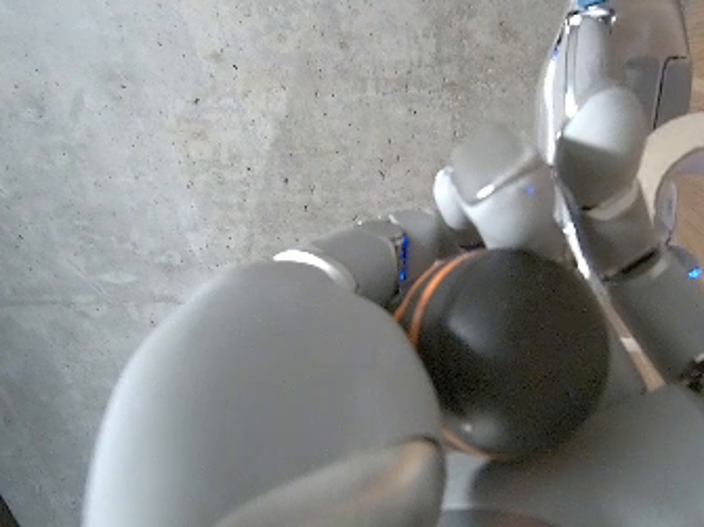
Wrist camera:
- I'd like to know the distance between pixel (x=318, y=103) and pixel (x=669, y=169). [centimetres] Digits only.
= 71.7
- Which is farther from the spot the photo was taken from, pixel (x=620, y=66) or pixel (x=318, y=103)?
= pixel (x=318, y=103)
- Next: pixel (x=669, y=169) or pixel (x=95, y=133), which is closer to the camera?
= pixel (x=669, y=169)
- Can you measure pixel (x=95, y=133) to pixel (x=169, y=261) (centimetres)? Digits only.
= 24.6
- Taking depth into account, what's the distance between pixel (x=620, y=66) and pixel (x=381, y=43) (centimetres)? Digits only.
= 60.9
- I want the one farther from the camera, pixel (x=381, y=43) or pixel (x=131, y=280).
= pixel (x=131, y=280)
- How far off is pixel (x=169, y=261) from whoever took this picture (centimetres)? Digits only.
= 104.7
